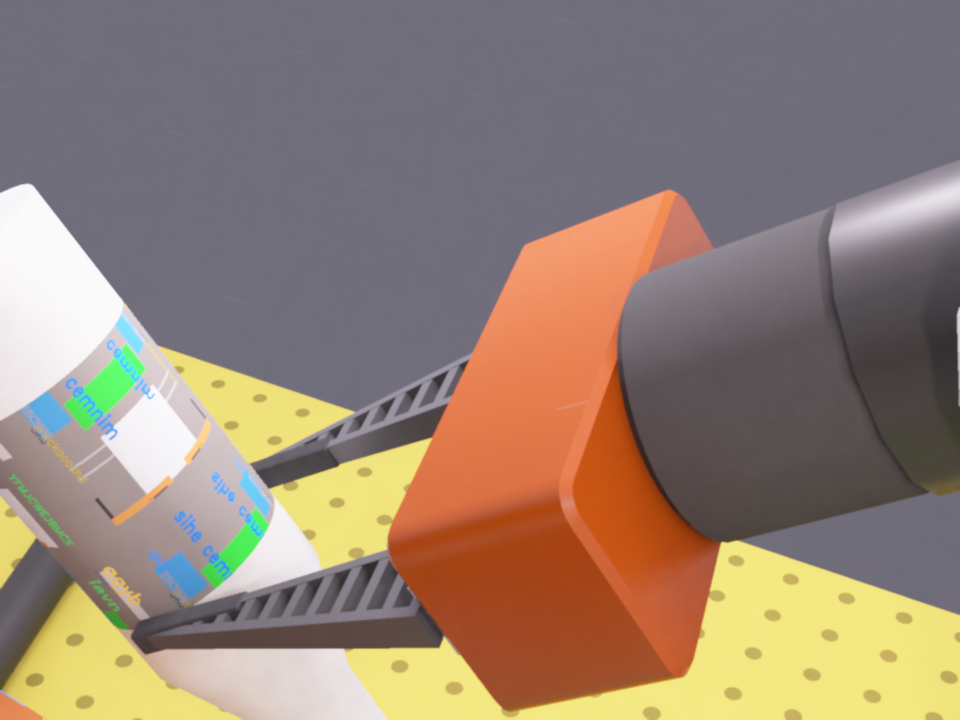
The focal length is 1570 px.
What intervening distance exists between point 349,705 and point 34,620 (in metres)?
0.25

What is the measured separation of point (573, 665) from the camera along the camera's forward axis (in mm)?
352

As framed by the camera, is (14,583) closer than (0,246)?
No

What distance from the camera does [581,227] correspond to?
43.1 centimetres

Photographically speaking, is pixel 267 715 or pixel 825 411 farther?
pixel 267 715

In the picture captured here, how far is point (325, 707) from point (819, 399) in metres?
0.21

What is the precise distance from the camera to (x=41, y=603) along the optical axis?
27.24 inches

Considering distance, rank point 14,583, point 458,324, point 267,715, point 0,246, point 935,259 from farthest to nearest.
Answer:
point 458,324 → point 14,583 → point 267,715 → point 0,246 → point 935,259

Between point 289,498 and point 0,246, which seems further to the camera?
point 289,498

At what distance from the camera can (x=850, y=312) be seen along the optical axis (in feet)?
1.07

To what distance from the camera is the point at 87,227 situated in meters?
2.21

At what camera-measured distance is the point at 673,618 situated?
0.35 m

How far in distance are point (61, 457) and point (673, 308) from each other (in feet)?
0.56

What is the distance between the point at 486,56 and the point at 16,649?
7.014 ft

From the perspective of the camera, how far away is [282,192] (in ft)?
7.55

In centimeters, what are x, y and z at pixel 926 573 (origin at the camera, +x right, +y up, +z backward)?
(47.3, -22.6, -166.8)

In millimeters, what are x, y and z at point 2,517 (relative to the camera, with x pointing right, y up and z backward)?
(-234, -77, -770)

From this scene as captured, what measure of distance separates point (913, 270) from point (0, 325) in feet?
0.75

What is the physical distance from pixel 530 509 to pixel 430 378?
0.14 m

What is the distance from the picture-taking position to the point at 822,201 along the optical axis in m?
2.31

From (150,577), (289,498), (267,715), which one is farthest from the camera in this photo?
(289,498)

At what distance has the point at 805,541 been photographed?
1.71 m

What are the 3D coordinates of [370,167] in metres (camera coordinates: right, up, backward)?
(-0.165, 0.290, -2.369)
